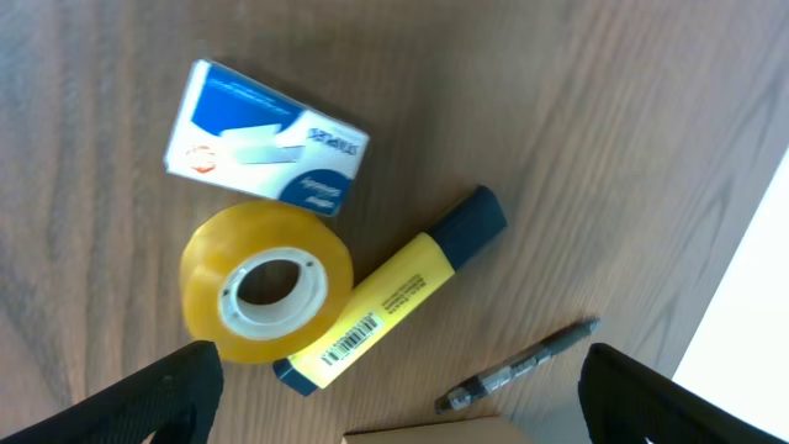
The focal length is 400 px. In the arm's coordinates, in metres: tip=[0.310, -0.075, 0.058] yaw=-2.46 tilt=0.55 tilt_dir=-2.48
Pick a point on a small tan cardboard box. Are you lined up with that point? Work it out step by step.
Small tan cardboard box: at (477, 427)
Where the gripper would land: (316, 263)
Gap right in the picture ≈ 0.099 m
Gap up in the picture ≈ -0.161 m
Picture right, in the arm's axes = (cos(yaw), sin(yaw)) = (cos(-2.46), sin(-2.46)) = (-0.777, -0.630)
Picture up, in the arm's axes = (-sin(yaw), cos(yaw)) = (0.630, -0.777)
Move = gap right × picture right + gap up × picture up = 0.099 × (-0.777, -0.630) + (-0.161) × (0.630, -0.777) = (-0.178, 0.063) m
Target = tip + move = (0.310, -0.075) + (-0.178, 0.063) = (0.132, -0.012) m
Length of the move = √((-0.178)² + 0.063²) = 0.189 m
Lined up (within 0.02 m)? 0.189 ≥ 0.02, so no
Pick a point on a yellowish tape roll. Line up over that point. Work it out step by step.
Yellowish tape roll: at (264, 232)
Where the gripper would land: (316, 263)
Gap right in the picture ≈ -0.014 m
Gap up in the picture ≈ 0.014 m
Picture right, in the arm's axes = (cos(yaw), sin(yaw)) = (cos(-2.46), sin(-2.46)) = (-0.777, -0.630)
Picture up, in the arm's axes = (-sin(yaw), cos(yaw)) = (0.630, -0.777)
Move = gap right × picture right + gap up × picture up = -0.014 × (-0.777, -0.630) + 0.014 × (0.630, -0.777) = (0.020, -0.002) m
Target = tip + move = (0.310, -0.075) + (0.020, -0.002) = (0.330, -0.077) m
Length of the move = √(0.020² + (-0.002)²) = 0.02010 m
Already lined up (within 0.02 m)? 0.02010 ≥ 0.02, so no
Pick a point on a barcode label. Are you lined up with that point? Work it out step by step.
Barcode label: at (367, 326)
Where the gripper would land: (316, 263)
Gap right in the picture ≈ 0.020 m
Gap up in the picture ≈ -0.038 m
Picture right, in the arm's axes = (cos(yaw), sin(yaw)) = (cos(-2.46), sin(-2.46)) = (-0.777, -0.630)
Picture up, in the arm's axes = (-sin(yaw), cos(yaw)) = (0.630, -0.777)
Move = gap right × picture right + gap up × picture up = 0.020 × (-0.777, -0.630) + (-0.038) × (0.630, -0.777) = (-0.039, 0.017) m
Target = tip + move = (0.310, -0.075) + (-0.039, 0.017) = (0.271, -0.058) m
Length of the move = √((-0.039)² + 0.017²) = 0.043 m
Lined up (within 0.02 m)? 0.043 ≥ 0.02, so no
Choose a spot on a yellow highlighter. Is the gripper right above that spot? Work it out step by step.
Yellow highlighter: at (390, 294)
Where the gripper would land: (316, 263)
Gap right in the picture ≈ 0.030 m
Gap up in the picture ≈ -0.026 m
Picture right, in the arm's axes = (cos(yaw), sin(yaw)) = (cos(-2.46), sin(-2.46)) = (-0.777, -0.630)
Picture up, in the arm's axes = (-sin(yaw), cos(yaw)) = (0.630, -0.777)
Move = gap right × picture right + gap up × picture up = 0.030 × (-0.777, -0.630) + (-0.026) × (0.630, -0.777) = (-0.040, 0.001) m
Target = tip + move = (0.310, -0.075) + (-0.040, 0.001) = (0.270, -0.074) m
Length of the move = √((-0.040)² + 0.001²) = 0.040 m
Lined up (within 0.02 m)? 0.040 ≥ 0.02, so no
